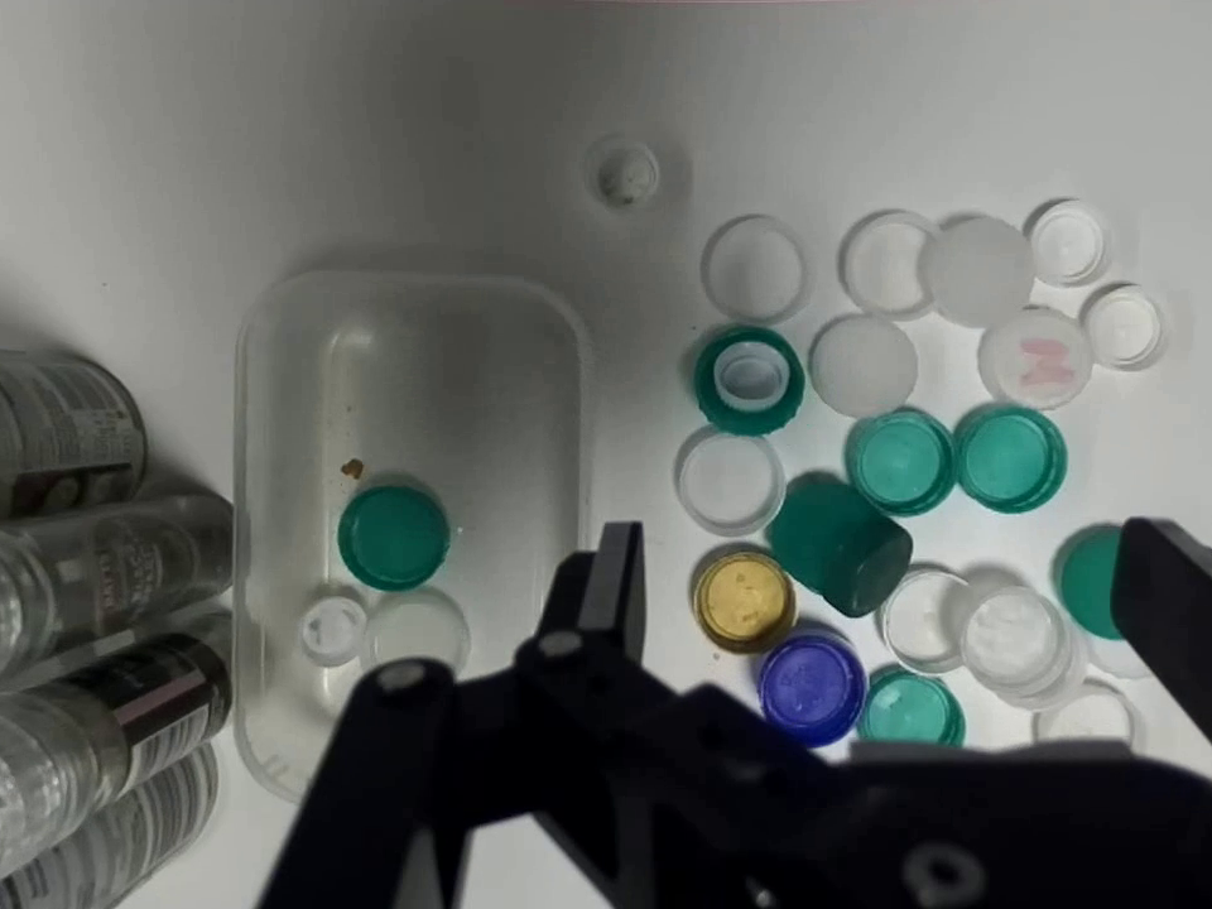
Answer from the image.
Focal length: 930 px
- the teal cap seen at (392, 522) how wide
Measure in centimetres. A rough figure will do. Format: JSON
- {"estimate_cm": 4}
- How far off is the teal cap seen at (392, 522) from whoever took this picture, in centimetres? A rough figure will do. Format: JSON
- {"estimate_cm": 34}
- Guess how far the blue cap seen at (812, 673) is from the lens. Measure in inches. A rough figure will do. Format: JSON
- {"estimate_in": 14}
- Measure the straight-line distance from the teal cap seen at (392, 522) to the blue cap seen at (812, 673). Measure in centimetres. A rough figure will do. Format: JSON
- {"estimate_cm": 17}
